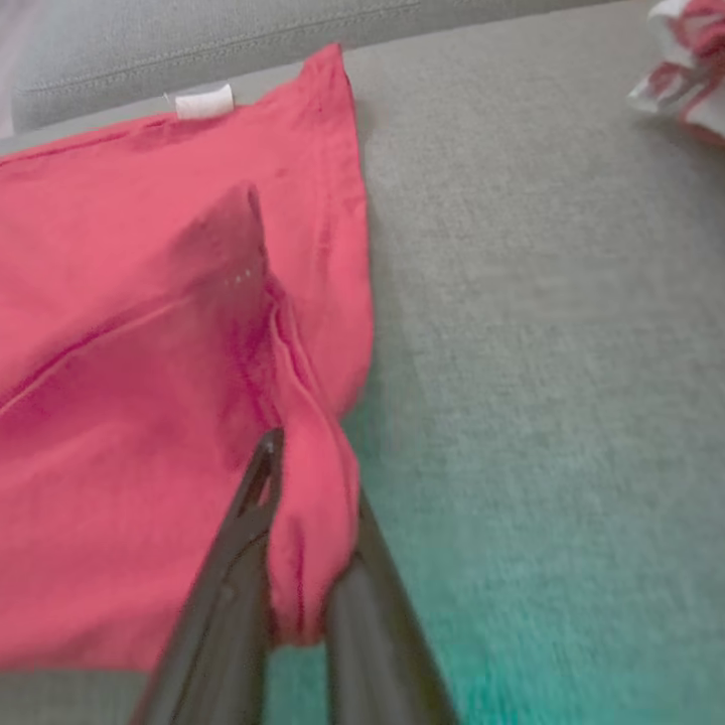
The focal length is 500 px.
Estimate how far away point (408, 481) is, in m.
0.12
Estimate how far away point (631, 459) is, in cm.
11.3
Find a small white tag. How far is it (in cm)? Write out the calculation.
Position in the image: (208, 104)
Edges: (176, 111), (233, 97)
Apparent span = √((233 - 176)² + (111 - 97)²) = 59 px
Real span ≈ 2.6 cm
Depth = focal length × real span / apparent span = 500 × 2.6 / 59 = 22.0 cm
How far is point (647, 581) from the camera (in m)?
0.10
